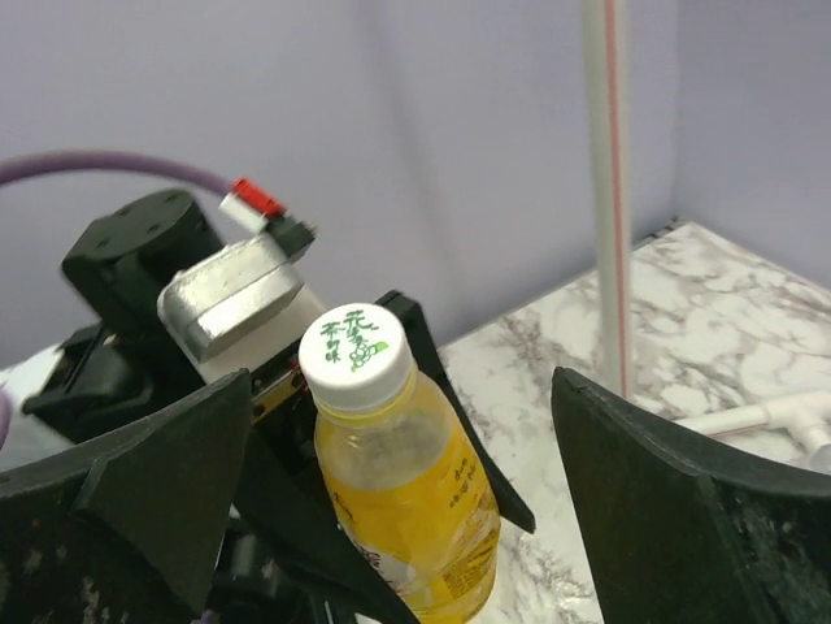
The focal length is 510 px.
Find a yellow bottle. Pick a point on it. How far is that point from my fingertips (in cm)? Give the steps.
Where the fingertips would meet: at (399, 382), depth ≈ 14.9 cm
Yellow bottle: at (408, 486), depth ≈ 16.6 cm
Ahead = object depth - fingertip depth = 16.6 - 14.9 = 1.7 cm
Right of the fingertips ≈ 0.2 cm
Down from the fingertips ≈ 3.6 cm
Total distance = √(ahead² + right² + down²) = √(1.7² + 0.2² + 3.6²) = 4.0 cm
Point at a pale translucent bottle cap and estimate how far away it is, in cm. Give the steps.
Location: (356, 356)
Edge pixels: (307, 380), (405, 336)
Apparent span = √((405 - 307)² + (380 - 336)²) = 107 px
True span ≈ 2.8 cm
Depth = focal length × true span / apparent span = 510 × 2.8 / 107 = 13.3 cm
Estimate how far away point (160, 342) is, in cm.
26.5
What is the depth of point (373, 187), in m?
0.638
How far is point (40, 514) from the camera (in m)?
0.067
